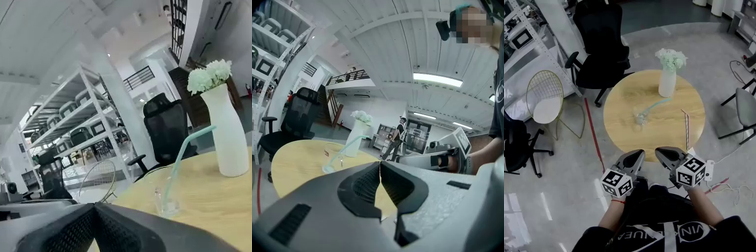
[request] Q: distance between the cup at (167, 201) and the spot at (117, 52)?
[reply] 7.63 m.
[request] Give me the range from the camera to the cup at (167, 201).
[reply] 0.27 m.
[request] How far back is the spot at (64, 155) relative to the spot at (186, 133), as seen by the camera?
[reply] 0.57 m.
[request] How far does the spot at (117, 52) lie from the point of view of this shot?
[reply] 6.56 m.
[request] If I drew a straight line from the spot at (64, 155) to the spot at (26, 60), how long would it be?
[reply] 1.93 m.
